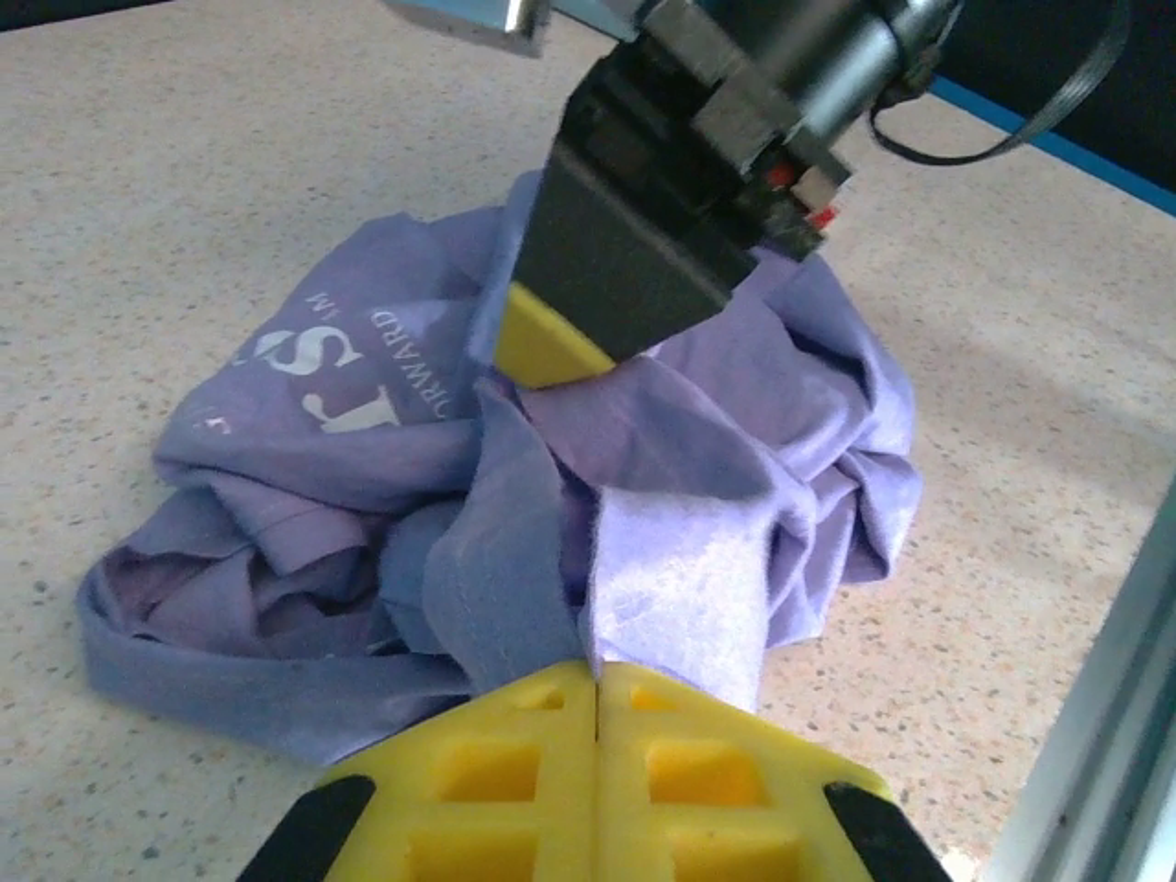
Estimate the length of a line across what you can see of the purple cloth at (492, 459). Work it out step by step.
Actual size ~ 30.8 cm
Opposite edges: (166, 501), (912, 407)
Size in the image = sqrt((912 - 166)**2 + (501 - 407)**2) = 752 px
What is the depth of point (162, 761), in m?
0.224
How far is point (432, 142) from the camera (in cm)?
45.7
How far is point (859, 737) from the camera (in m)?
0.260
